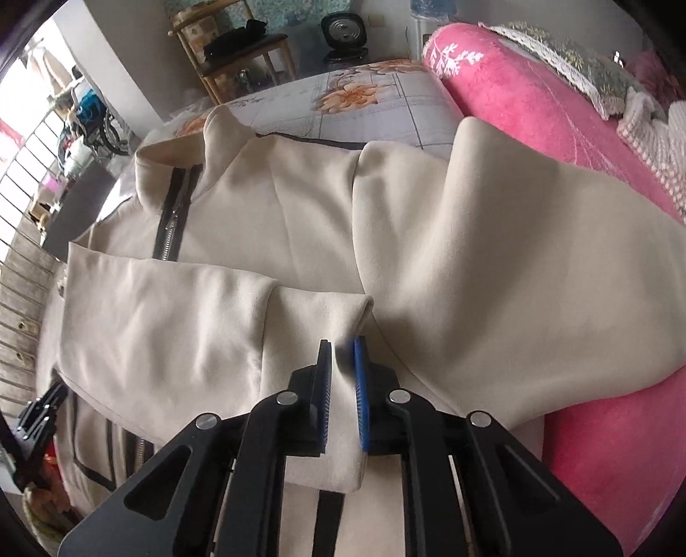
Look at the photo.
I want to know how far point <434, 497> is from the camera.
It's 1.7 inches away.
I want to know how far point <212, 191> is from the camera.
It's 9.5 inches away.
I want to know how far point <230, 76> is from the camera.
It's 45.1 inches away.
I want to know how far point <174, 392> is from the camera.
It's 6.0 inches away.
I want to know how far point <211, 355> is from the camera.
It's 6.1 inches away.
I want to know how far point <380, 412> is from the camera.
It's 3.1 inches away.
